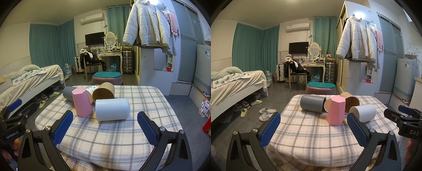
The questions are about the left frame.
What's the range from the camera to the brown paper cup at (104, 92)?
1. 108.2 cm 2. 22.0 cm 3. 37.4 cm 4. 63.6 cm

3. 37.4 cm

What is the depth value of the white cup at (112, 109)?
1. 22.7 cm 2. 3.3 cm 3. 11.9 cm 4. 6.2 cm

1. 22.7 cm

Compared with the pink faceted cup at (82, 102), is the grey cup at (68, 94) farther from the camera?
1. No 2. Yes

2. Yes

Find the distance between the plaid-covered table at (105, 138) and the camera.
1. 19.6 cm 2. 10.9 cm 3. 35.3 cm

1. 19.6 cm

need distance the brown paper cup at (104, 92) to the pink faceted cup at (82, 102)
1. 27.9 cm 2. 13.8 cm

2. 13.8 cm

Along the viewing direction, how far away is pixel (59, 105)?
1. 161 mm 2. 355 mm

2. 355 mm

